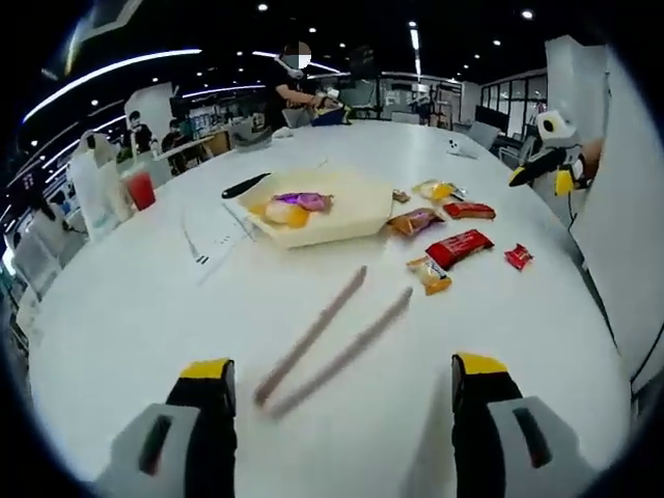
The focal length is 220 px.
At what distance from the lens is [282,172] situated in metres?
0.34

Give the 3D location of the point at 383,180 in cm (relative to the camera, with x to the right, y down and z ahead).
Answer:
(8.5, -14.8, 39.7)

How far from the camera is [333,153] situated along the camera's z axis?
58.3 centimetres

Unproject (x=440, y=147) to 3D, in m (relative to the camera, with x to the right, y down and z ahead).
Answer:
(0.394, -0.424, 0.711)

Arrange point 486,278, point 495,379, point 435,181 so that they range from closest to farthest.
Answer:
point 495,379 → point 486,278 → point 435,181

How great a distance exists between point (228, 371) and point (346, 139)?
2.863 ft

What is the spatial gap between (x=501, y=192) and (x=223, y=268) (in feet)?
1.79

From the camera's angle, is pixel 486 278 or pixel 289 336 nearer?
pixel 289 336

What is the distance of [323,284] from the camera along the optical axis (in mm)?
195

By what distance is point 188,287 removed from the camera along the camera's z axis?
0.631ft

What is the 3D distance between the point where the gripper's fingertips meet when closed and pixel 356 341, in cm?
3.1

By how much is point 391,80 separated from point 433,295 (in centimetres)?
631.5

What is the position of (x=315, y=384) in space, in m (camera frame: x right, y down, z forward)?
(-0.015, 0.083, 0.125)

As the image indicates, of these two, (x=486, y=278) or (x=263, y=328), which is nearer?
(x=263, y=328)

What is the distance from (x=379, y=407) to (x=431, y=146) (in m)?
0.85

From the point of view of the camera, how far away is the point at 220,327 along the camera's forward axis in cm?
15.8

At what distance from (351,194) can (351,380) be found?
25.8cm

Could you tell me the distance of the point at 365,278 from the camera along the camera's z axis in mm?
199

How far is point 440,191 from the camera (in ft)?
1.00

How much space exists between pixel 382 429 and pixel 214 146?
4.83m

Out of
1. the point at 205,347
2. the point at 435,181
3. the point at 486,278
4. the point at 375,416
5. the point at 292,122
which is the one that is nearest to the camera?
the point at 375,416

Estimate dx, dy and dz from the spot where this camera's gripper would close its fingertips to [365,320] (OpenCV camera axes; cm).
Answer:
(2.3, -0.2, 4.0)

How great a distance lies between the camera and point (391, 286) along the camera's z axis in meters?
0.19

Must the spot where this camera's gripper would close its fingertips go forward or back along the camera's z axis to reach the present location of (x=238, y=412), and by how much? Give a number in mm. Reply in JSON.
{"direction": "back", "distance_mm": 19}

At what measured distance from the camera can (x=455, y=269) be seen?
20.3 centimetres

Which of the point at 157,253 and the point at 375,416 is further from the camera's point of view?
the point at 157,253

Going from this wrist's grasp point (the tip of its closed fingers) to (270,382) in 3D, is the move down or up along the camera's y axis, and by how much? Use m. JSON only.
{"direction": "down", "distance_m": 0.034}
